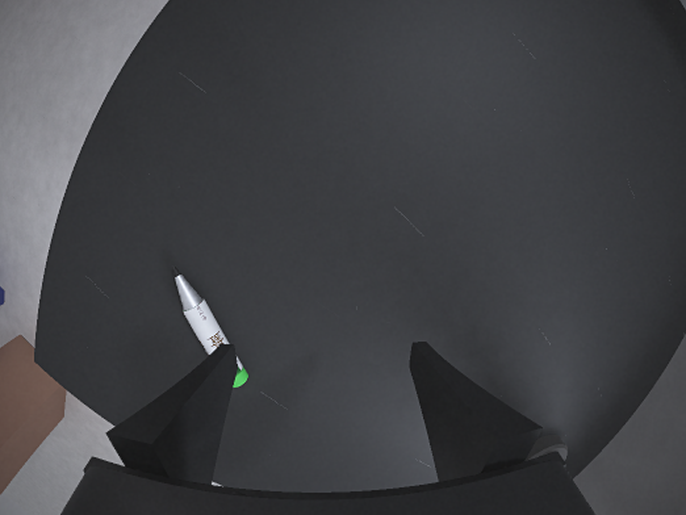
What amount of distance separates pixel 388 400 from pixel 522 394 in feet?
0.431

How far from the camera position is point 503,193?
187 millimetres

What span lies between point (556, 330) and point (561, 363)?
4.3 centimetres

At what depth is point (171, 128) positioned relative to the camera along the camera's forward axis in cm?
16.1

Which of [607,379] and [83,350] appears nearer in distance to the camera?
[83,350]

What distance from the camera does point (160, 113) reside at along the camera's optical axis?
15.7cm

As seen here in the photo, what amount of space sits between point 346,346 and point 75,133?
3.448ft

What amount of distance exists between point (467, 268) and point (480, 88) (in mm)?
120

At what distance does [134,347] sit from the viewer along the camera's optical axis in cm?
19.4

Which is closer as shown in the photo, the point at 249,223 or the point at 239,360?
the point at 249,223

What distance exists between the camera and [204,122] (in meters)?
0.162

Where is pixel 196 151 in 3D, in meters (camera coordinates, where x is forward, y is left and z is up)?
(0.166, 0.087, 0.064)

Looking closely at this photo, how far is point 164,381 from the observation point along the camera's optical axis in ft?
0.665

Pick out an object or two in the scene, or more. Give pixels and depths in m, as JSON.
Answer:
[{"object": "marker", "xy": [204, 322], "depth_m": 0.177}]

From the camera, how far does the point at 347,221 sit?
184 millimetres

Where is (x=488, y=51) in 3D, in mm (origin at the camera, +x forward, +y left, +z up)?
(162, -99, 137)

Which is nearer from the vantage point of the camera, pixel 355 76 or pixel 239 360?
pixel 355 76

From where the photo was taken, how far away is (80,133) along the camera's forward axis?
667 millimetres
